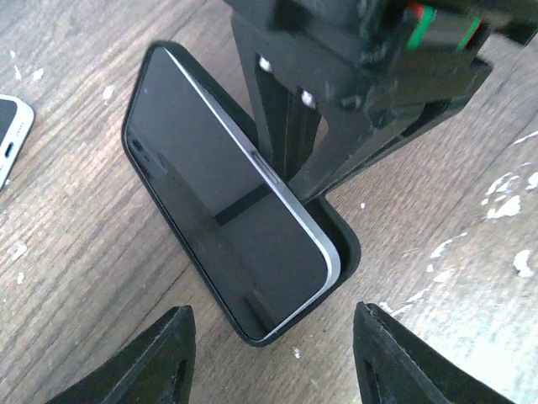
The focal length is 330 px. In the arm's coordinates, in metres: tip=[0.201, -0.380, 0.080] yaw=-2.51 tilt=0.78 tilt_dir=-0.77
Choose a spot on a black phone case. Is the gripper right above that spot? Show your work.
Black phone case: pixel (324, 214)
Going straight down, the gripper lands at: (294, 323)
Offset right in the picture ≈ 0.015 m
Offset up in the picture ≈ 0.041 m
Picture right, in the arm's axes = (cos(yaw), sin(yaw)) = (cos(-2.51), sin(-2.51)) = (-0.807, -0.590)
Picture up, in the arm's axes = (-sin(yaw), cos(yaw)) = (0.590, -0.807)
Move = offset right · picture right + offset up · picture up = 0.015 · (-0.807, -0.590) + 0.041 · (0.590, -0.807) = (0.012, -0.042) m
Target = tip + move = (0.201, -0.380) + (0.012, -0.042) = (0.213, -0.422) m
Length of the move = √(0.012² + (-0.042)²) = 0.044 m
Lined up (within 0.02 m)? 0.044 ≥ 0.02, so no
